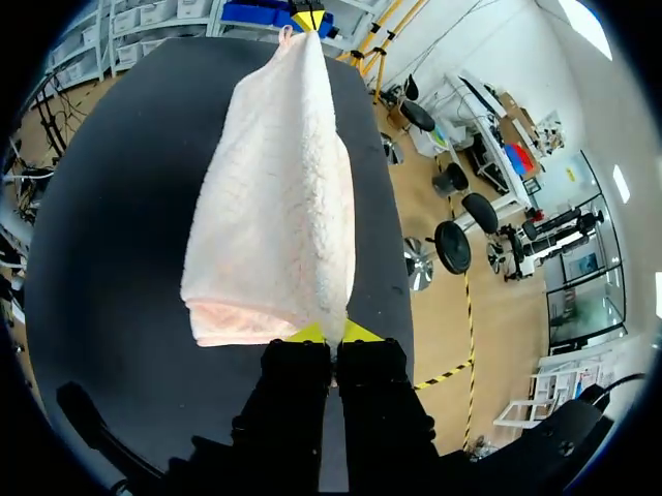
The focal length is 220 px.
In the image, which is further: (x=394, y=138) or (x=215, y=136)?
(x=394, y=138)

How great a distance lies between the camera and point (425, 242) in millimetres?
1489

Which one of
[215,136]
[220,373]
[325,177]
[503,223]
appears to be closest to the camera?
[325,177]

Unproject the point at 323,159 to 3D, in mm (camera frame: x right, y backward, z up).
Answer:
(-7, -109, 46)

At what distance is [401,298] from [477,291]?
5.875 ft

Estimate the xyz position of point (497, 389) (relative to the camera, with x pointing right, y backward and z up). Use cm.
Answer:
(167.0, -141.8, -148.4)

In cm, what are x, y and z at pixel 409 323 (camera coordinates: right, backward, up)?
(11.4, -31.2, -12.1)

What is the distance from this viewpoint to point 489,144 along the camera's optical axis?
1.227 m

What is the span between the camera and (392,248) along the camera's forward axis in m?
0.345

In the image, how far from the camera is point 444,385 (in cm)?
119.3

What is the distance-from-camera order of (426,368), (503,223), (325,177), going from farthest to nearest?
(503,223), (426,368), (325,177)

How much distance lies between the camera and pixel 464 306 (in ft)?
4.941

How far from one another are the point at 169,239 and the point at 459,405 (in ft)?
6.614

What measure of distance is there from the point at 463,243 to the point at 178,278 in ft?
4.238

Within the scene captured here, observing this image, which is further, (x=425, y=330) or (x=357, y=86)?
(x=425, y=330)

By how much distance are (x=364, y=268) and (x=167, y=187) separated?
0.309 meters

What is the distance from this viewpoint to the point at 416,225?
1.500m

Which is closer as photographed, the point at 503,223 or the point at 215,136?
the point at 215,136

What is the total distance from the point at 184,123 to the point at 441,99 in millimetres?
2570

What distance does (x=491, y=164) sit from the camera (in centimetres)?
214.8

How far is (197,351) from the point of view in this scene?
0.188 metres

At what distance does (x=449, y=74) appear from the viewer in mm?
1478

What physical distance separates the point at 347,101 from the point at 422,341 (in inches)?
53.31
